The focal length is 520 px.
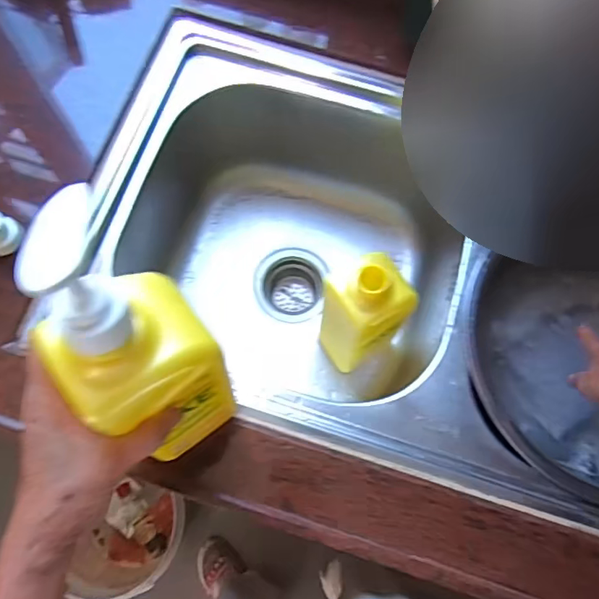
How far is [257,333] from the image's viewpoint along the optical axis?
81.8 centimetres

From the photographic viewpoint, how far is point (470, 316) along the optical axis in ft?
1.79

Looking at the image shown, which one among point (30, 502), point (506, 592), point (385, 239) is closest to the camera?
point (30, 502)

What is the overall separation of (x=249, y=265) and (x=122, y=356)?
1.761 feet

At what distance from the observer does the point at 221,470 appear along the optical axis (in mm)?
468

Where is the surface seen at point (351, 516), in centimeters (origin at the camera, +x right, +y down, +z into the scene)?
(4.6, 19.0, 45.9)

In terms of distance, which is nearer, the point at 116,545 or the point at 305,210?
the point at 305,210

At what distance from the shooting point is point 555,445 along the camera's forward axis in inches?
23.03

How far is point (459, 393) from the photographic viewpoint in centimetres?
52.2

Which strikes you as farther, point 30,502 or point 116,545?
point 116,545

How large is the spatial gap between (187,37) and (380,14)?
23.0 centimetres

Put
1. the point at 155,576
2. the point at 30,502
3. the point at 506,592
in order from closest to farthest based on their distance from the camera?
1. the point at 30,502
2. the point at 506,592
3. the point at 155,576

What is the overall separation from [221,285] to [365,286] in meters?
0.35

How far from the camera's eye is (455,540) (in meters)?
0.45

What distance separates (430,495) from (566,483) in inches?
5.49

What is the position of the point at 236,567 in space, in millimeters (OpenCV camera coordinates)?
(-138, 584, 1141)

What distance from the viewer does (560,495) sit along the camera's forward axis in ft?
1.59

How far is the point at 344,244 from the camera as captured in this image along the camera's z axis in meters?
0.78

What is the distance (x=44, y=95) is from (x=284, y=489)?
1.48 m

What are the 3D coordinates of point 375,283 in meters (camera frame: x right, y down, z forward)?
(0.071, -0.015, 0.494)

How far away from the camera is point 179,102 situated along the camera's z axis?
23.96 inches

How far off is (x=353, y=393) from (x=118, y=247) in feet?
1.15

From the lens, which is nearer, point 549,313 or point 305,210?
point 549,313
